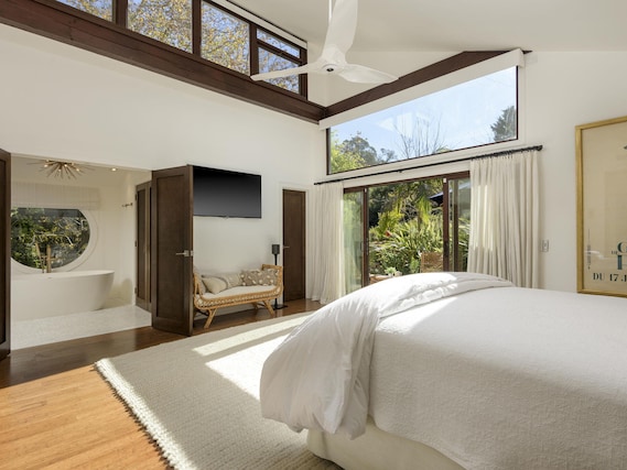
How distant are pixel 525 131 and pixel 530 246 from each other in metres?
1.25

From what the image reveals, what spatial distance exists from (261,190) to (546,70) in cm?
374

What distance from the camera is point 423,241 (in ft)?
16.1

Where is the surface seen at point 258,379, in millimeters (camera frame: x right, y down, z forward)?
(-429, 1113, 2591)

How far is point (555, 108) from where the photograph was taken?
3.58 metres

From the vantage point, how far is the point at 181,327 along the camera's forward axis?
12.6 feet

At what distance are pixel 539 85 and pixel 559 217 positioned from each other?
142 cm

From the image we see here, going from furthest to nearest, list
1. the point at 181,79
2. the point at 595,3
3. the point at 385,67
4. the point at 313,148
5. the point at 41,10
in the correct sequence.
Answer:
1. the point at 313,148
2. the point at 385,67
3. the point at 181,79
4. the point at 41,10
5. the point at 595,3

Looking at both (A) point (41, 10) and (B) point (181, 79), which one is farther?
(B) point (181, 79)

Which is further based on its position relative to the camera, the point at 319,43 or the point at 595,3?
the point at 319,43

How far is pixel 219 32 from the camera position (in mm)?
4451

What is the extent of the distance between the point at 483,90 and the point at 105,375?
493cm

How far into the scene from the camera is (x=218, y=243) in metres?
4.80

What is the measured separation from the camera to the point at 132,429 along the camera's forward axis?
194 centimetres

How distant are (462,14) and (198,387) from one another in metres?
3.91

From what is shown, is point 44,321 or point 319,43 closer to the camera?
point 44,321

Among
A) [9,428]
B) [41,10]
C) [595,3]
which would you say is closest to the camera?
[9,428]

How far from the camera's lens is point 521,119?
150 inches

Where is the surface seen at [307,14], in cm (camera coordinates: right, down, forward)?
(-8, -293, 450)

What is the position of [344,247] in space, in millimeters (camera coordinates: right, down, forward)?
(500, 201, 5624)

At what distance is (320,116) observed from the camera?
5885mm

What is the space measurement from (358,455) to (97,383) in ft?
6.95

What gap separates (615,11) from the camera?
8.09 ft
